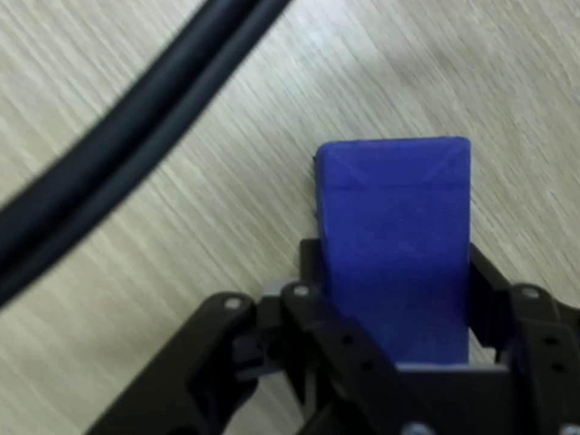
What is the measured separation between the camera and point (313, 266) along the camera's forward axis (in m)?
0.14

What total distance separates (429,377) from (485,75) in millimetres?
122

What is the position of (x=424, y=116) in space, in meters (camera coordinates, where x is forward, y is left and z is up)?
(0.168, -0.051, 0.039)

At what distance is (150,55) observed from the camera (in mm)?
165

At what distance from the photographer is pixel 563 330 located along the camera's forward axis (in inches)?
3.83

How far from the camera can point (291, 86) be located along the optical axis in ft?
0.55

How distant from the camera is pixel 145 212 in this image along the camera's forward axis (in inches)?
6.80

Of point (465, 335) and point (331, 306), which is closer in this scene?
point (331, 306)

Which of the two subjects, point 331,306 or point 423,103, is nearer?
point 331,306

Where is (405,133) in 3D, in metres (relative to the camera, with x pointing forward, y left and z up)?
(0.168, -0.044, 0.032)

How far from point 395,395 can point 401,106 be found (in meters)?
0.12

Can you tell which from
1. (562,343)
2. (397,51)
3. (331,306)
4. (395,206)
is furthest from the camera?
(397,51)

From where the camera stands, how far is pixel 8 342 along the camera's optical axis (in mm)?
179

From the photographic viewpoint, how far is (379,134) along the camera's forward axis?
0.553 ft

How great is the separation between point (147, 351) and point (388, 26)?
157 mm

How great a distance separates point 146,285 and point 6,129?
7.7cm

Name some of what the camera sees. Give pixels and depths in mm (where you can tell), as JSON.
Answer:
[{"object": "blue box", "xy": [396, 229], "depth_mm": 145}, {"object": "black cable", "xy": [96, 163]}]

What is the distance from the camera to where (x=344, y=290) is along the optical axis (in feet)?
0.49
